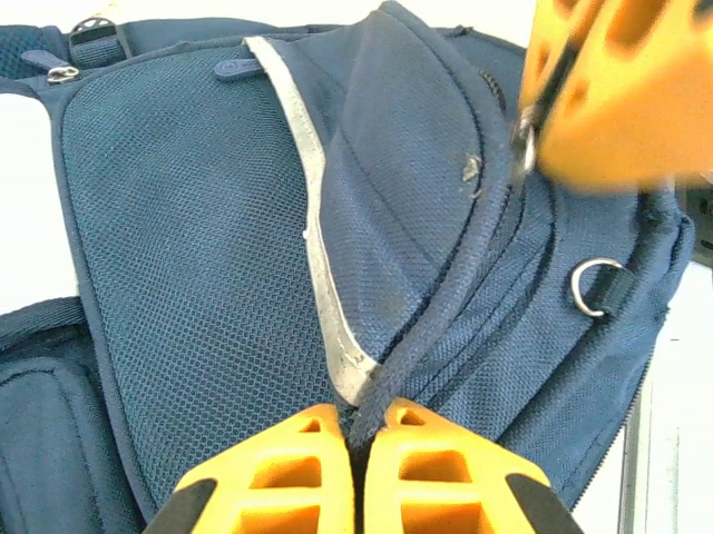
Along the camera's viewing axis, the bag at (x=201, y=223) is 15.6 centimeters out.
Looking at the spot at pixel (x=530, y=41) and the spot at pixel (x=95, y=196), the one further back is the spot at pixel (x=95, y=196).
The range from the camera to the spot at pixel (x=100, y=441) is 13.1 centimeters.
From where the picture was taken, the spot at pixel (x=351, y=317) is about 8.7 centimeters away.
